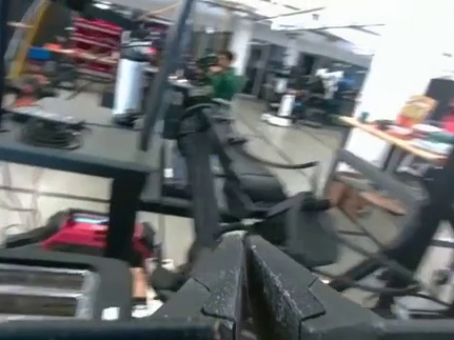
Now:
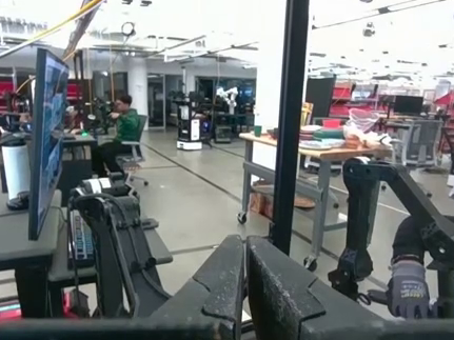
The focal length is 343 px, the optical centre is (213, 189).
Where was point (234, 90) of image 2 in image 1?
[337, 73]
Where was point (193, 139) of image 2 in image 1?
[281, 114]
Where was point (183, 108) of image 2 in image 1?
[280, 81]
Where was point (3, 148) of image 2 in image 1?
[122, 62]
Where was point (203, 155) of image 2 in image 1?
[288, 133]
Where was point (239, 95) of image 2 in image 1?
[341, 80]
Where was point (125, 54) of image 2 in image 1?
[235, 13]
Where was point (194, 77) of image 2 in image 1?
[297, 51]
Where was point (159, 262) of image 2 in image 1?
[249, 215]
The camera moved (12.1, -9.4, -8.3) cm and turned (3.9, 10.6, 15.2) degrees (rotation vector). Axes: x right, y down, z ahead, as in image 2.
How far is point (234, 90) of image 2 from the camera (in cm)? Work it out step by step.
Match in image 1: (337, 73)
Lens distortion: small
Without the rotation = (337, 73) rotated by (-3.9, -10.6, -15.2) degrees = (239, 84)
Shift in y = 84 − 90 = -6 px, too small to triangulate
Estimated depth ≈ 512.8 cm
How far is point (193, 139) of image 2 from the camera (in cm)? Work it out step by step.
Match in image 1: (281, 114)
Lens distortion: small
Without the rotation = (281, 114) rotated by (-3.9, -10.6, -15.2) degrees = (199, 132)
Shift in y = 132 − 139 = -7 px, too small to triangulate
Estimated depth ≈ 540.9 cm
